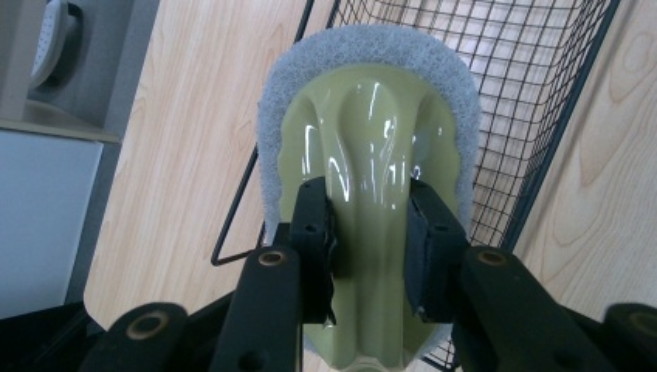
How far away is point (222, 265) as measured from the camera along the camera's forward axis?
0.348 meters

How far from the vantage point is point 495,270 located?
67mm

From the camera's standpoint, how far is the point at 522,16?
0.237 m

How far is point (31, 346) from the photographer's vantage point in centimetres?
106.2

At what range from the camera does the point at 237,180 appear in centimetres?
34.2

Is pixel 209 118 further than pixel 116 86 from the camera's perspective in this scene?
No

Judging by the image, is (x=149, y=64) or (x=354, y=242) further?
(x=149, y=64)

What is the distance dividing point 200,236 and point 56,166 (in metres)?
1.179

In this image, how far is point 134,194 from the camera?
411mm

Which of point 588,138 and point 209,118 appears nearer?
point 588,138

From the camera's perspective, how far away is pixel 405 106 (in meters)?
0.090

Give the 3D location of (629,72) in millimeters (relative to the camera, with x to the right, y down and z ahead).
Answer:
(190, -71, 209)

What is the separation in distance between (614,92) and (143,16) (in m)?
1.539

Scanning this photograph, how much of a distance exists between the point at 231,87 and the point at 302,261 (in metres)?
0.310

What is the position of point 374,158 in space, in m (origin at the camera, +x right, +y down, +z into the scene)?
(0.013, -0.007, 0.090)

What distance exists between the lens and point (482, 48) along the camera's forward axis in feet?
0.813

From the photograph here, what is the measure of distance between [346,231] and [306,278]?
19mm

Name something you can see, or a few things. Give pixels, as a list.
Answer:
- black wire basket (533, 101)
